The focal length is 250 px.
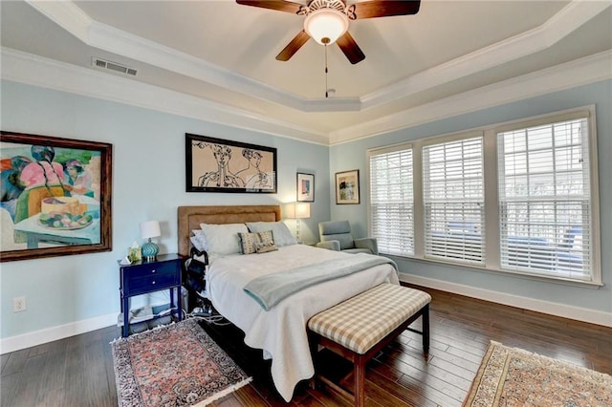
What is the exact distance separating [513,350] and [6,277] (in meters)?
4.63

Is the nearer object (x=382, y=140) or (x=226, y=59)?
(x=226, y=59)

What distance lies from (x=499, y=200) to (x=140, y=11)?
4366 mm

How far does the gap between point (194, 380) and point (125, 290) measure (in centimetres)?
123

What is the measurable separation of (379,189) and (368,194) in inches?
8.3

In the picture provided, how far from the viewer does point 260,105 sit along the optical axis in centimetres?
374

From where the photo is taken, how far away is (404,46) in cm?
267

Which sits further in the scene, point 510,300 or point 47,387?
point 510,300

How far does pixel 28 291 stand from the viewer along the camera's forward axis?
245 centimetres

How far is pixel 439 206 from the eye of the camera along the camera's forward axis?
12.7 feet

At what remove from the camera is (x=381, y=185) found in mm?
4586

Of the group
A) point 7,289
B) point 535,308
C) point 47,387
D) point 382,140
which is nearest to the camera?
point 47,387

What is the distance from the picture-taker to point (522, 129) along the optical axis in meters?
3.10

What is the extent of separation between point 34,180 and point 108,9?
174cm

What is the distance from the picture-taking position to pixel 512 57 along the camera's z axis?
2664mm

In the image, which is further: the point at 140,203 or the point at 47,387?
the point at 140,203

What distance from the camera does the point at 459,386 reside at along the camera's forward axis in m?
1.83

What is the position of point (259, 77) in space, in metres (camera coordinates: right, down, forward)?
(-0.60, -1.61, 3.26)

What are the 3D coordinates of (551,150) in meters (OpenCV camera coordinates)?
(2.82, -0.61, 2.92)

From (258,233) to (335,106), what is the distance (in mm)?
2318

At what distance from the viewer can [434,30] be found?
2426 millimetres

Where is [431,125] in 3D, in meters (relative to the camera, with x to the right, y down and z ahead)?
(1.93, -1.19, 3.90)

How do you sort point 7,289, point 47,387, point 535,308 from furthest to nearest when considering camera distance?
point 535,308 > point 7,289 > point 47,387
